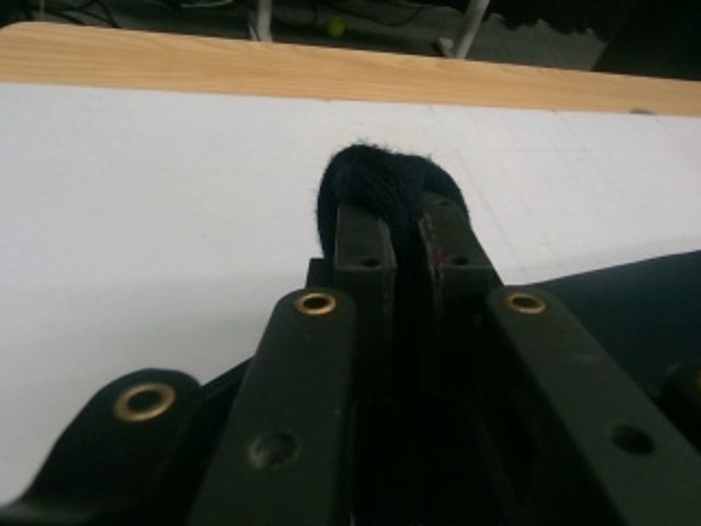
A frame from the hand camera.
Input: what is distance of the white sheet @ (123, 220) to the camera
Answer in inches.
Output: 8.9 in
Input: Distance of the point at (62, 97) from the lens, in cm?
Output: 26.5 cm
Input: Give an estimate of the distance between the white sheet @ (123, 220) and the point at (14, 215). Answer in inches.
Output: 1.7 in
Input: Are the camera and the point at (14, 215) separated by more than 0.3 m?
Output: no
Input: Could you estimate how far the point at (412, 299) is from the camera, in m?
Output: 0.097 m
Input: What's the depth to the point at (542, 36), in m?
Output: 2.241 m
